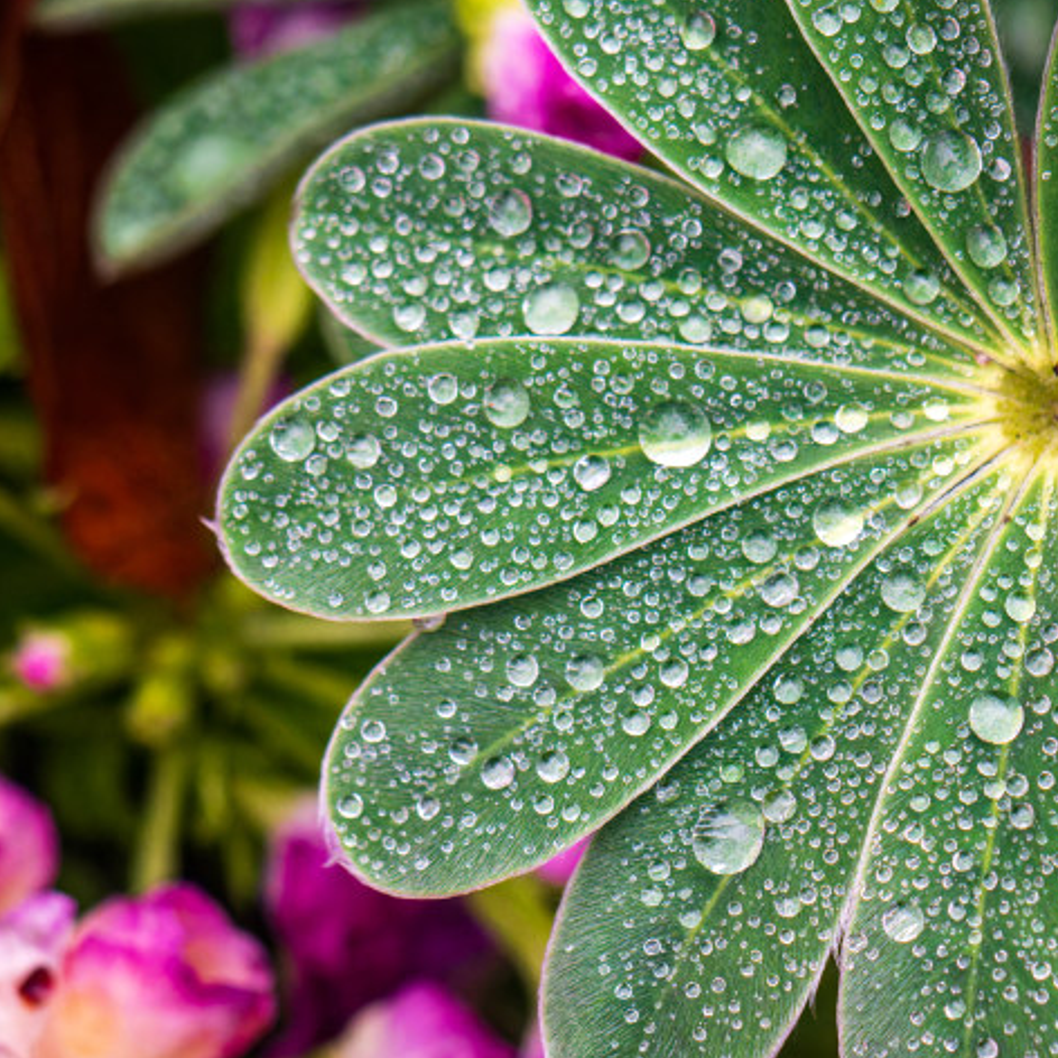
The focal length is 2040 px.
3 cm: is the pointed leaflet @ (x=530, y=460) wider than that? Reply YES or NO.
NO
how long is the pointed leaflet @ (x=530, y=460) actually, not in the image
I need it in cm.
4.0
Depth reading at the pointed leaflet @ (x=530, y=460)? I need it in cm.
11.0
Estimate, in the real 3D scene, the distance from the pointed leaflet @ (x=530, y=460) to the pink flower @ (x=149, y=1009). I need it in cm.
4.7
